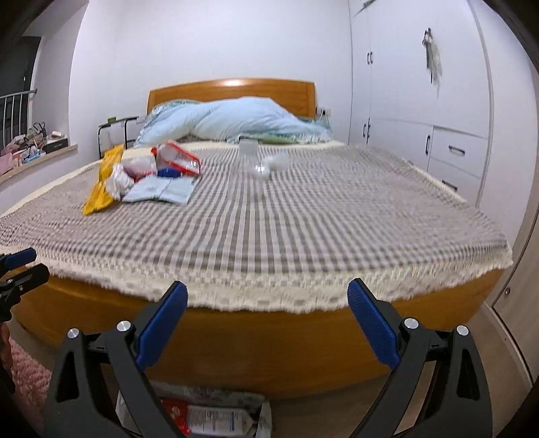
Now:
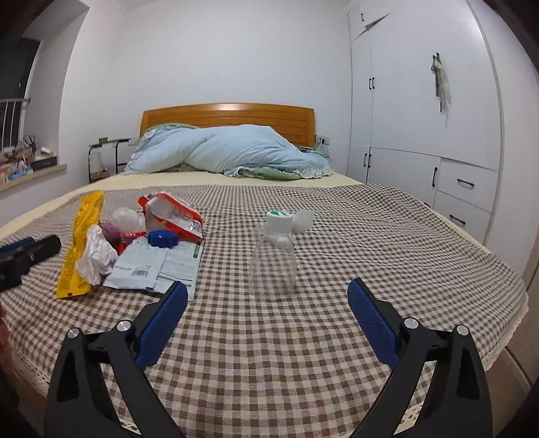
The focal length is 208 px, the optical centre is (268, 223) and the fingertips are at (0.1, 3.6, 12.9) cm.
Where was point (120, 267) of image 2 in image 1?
[135, 189]
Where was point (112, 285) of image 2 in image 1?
[128, 199]
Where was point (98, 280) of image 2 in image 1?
[119, 196]
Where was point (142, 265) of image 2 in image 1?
[152, 185]
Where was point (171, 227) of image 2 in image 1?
[175, 166]
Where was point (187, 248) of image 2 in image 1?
[187, 179]
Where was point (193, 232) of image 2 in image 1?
[192, 170]
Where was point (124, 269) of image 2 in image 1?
[138, 189]
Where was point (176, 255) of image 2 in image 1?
[177, 182]
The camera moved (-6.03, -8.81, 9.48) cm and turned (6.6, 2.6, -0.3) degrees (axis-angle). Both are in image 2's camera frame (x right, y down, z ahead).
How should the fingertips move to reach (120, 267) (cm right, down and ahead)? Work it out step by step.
Match in image 1: (135, 189)
Lens distortion: too large to triangulate
Depth ≈ 22.9 cm
Right of the camera ≈ -20.4 cm
Down from the camera ≈ 6.0 cm
From the fingertips = (right, down, depth) − fingertips = (-20.4, 6.0, 22.9) − (0.1, 3.6, 12.9) = (-20.5, 2.4, 10.0) cm
Would closing now pinch that exact spot? no
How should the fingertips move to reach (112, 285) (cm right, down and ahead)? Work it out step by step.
Match in image 1: (128, 199)
Lens distortion: too large to triangulate
Depth ≈ 20.1 cm
Right of the camera ≈ -19.9 cm
Down from the camera ≈ 7.9 cm
From the fingertips = (right, down, depth) − fingertips = (-19.9, 7.9, 20.1) − (0.1, 3.6, 12.9) = (-20.0, 4.3, 7.2) cm
Would closing now pinch that exact spot? no
